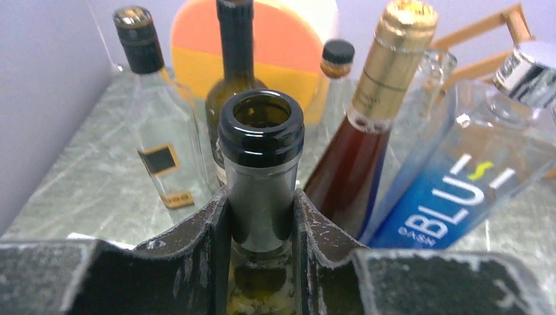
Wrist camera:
1. Starting your eye at the black cap at [338, 50] in the image and moving it to the wine bottle at [238, 39], does your gaze move right or left?
left
2. Putting the black cap at [338, 50] into the spot the wine bottle at [238, 39] currently occupies means moving it which way in the image, left or right?
left
